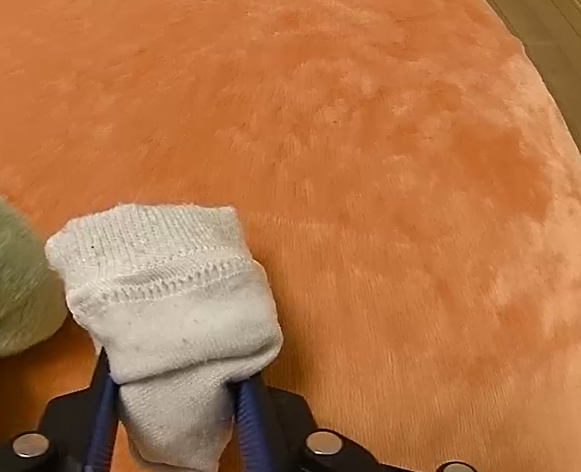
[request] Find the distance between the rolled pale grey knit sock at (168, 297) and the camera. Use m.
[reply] Estimated at 0.098 m.
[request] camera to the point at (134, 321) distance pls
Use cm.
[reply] About 9.6 cm.
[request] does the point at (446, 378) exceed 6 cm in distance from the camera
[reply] yes
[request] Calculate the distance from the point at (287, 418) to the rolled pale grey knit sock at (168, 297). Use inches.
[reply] Looks like 1.5 in.
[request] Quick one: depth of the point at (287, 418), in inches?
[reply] 3.6 in.
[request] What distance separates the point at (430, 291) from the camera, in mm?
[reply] The depth is 145 mm.
